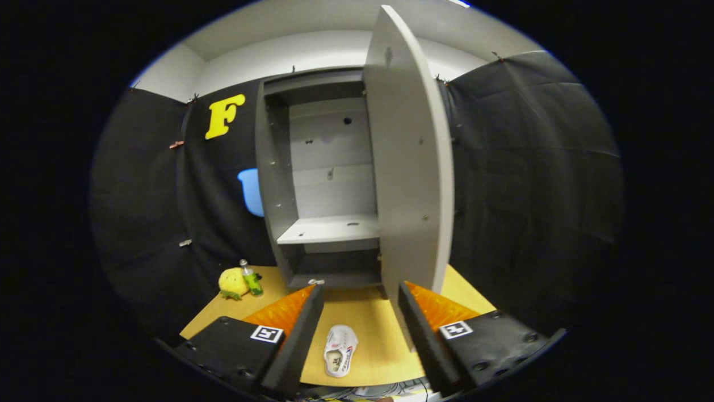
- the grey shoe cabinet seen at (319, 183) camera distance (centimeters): 76.6
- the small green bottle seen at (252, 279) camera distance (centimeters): 56.6
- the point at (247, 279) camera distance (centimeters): 55.8
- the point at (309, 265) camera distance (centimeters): 65.2
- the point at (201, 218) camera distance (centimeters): 74.1
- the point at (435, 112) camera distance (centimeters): 16.2
